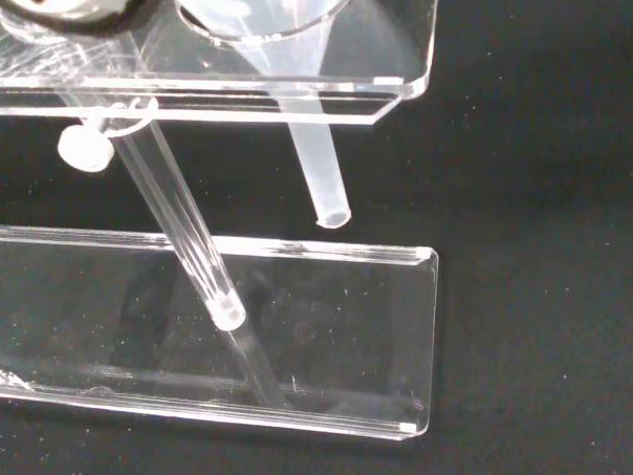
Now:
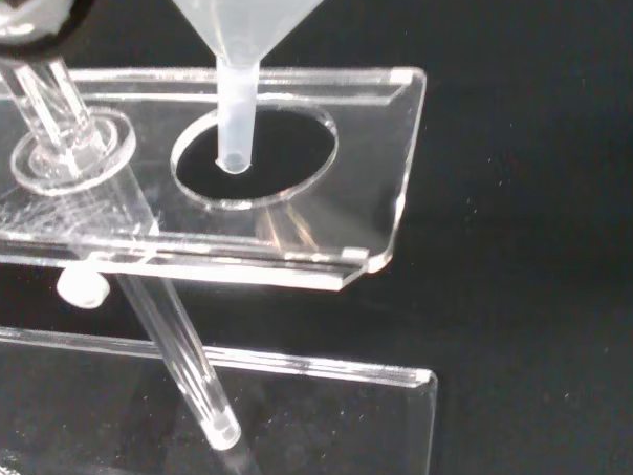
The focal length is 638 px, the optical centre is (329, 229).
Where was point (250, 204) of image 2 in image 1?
[267, 40]
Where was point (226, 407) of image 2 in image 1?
[231, 289]
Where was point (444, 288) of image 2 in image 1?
[442, 169]
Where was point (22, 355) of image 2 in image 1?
[13, 252]
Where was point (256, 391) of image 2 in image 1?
[258, 275]
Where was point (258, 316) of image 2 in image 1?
[253, 204]
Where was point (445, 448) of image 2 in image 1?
[449, 318]
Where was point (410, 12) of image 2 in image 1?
out of view
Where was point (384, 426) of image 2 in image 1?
[387, 301]
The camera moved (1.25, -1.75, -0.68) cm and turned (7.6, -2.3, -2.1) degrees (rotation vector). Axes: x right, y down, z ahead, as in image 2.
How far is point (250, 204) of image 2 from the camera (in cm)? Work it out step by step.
In image 1: (267, 40)
Lens distortion: small
Without the rotation = (267, 40) rotated by (-7.6, 2.3, 2.1) degrees = (299, 128)
Shift in y = 128 - 204 = -76 px
Pixels from centre = 128 - 229 = -101 px
Depth = (focal length * move down - pixels from centre * move ahead) / shift = (638 * (-1.75) - (-101) * (-0.68)) / (-76) = (-1116.5 - 68.68) / (-76) = -1185.18 / (-76) = 15.6 cm
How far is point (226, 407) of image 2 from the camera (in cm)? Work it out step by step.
In image 1: (231, 289)
Lens distortion: small
Without the rotation = (231, 289) rotated by (-7.6, 2.3, 2.1) degrees = (252, 372)
Shift in y = 372 - 407 = -35 px
Pixels from centre = 372 - 229 = 143 px
Depth = (focal length * move down - pixels from centre * move ahead) / shift = (638 * (-1.75) - 143 * (-0.68)) / (-35) = (-1116.5 - (-97.24)) / (-35) = -1019.26 / (-35) = 29.1 cm
